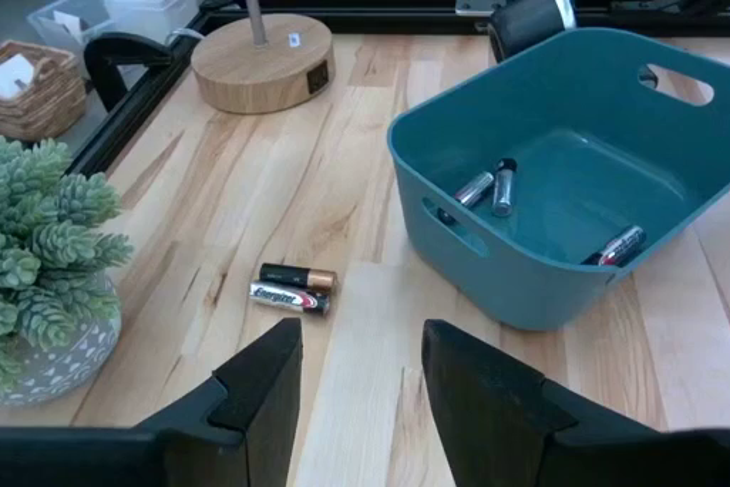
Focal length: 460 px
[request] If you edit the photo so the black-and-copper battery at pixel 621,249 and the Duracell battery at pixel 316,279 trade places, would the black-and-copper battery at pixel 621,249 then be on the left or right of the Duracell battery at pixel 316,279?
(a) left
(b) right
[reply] a
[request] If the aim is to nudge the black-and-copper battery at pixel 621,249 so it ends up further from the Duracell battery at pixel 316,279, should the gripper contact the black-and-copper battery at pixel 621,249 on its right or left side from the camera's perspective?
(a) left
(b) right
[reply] a
